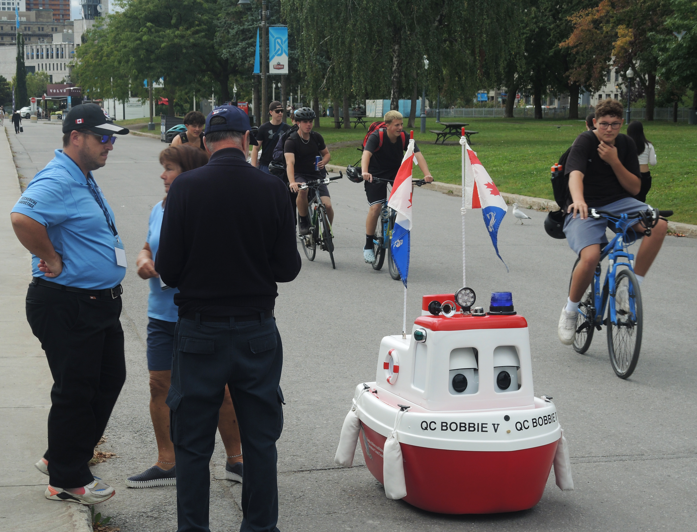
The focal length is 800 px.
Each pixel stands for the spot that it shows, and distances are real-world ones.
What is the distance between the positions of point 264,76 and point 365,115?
127ft

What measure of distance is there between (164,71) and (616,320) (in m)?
59.6

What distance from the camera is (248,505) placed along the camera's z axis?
3.22m

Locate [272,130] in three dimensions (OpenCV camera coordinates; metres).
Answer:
(-1.18, -2.10, 12.37)

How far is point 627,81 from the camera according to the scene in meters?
64.0

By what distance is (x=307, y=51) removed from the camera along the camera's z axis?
31812mm

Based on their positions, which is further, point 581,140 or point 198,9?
point 198,9

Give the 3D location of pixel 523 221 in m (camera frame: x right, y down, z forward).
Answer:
(3.23, -0.82, 14.67)

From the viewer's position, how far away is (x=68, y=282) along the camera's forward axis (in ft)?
12.1

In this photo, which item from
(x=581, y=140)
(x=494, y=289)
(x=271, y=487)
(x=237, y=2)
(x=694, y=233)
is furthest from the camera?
(x=237, y=2)

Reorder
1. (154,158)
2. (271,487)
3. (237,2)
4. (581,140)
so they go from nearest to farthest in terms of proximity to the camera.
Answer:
(271,487) < (581,140) < (154,158) < (237,2)

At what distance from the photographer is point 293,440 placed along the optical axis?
4.79 meters

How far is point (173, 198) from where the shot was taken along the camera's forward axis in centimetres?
304

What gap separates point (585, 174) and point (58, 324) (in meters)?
4.41

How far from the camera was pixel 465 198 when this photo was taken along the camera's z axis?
4.50 meters

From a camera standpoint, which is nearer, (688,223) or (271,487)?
(271,487)

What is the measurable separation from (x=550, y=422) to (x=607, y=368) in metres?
2.91

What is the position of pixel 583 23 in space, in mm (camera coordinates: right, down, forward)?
(17923, -18439, 60594)

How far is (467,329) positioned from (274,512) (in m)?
1.16

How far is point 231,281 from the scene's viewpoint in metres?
3.08

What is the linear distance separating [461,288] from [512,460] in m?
0.80

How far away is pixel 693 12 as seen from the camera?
154 ft

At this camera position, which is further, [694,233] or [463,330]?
[694,233]
